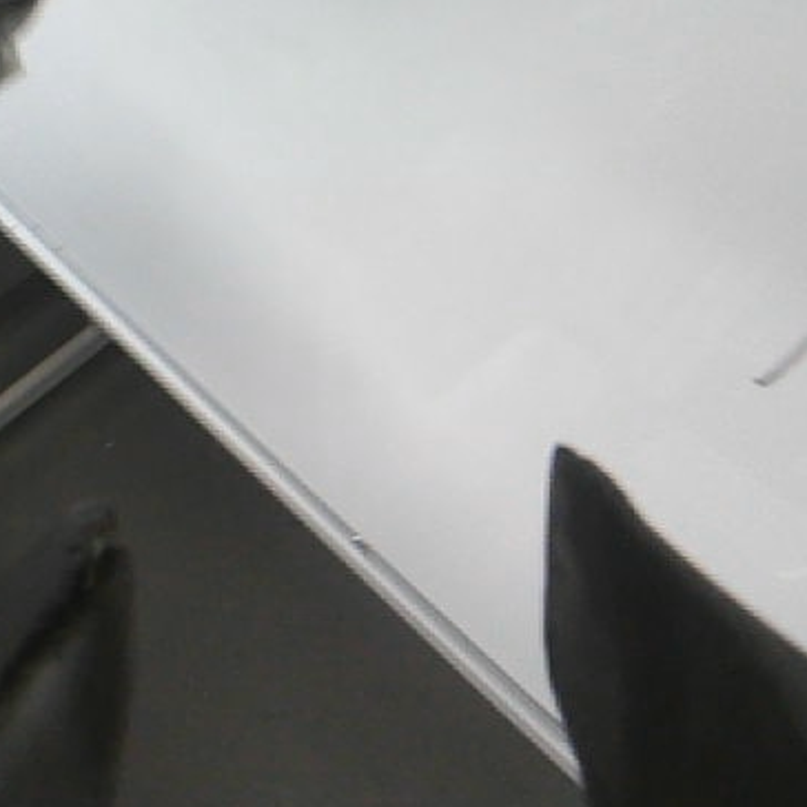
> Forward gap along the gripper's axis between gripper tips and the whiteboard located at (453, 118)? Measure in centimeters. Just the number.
32.2
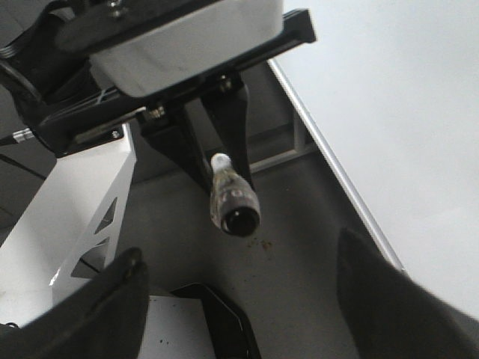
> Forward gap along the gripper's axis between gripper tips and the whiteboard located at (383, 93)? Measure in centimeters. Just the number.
36.8
